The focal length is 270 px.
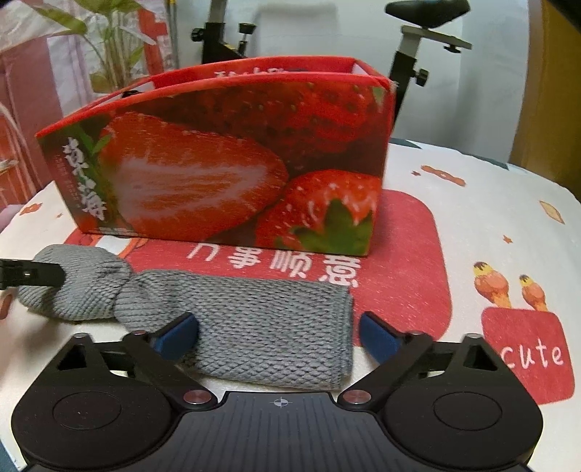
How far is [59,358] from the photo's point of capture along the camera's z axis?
6.2cm

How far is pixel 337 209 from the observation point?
17.2 cm

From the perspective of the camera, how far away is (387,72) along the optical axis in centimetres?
77.1

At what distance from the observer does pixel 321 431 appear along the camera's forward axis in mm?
46

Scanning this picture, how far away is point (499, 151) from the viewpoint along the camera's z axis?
44.6 cm

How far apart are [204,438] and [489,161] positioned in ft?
1.686

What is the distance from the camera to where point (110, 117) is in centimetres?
14.7

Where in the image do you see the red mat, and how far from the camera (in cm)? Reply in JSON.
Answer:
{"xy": [410, 254], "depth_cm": 19.5}

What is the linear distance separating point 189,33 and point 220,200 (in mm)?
1168

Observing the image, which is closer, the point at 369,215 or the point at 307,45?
the point at 369,215

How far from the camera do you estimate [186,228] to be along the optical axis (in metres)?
0.211

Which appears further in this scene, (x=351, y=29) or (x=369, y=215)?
(x=351, y=29)

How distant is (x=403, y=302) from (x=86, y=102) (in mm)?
674

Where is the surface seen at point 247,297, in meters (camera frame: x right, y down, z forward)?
(-0.017, 0.024, 0.150)

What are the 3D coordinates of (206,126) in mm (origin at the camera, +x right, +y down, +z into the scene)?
(-43, -76, 145)

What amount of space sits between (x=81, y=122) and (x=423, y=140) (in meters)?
1.115

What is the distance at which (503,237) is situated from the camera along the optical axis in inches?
7.82

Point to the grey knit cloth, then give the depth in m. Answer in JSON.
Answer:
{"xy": [254, 327], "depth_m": 0.136}
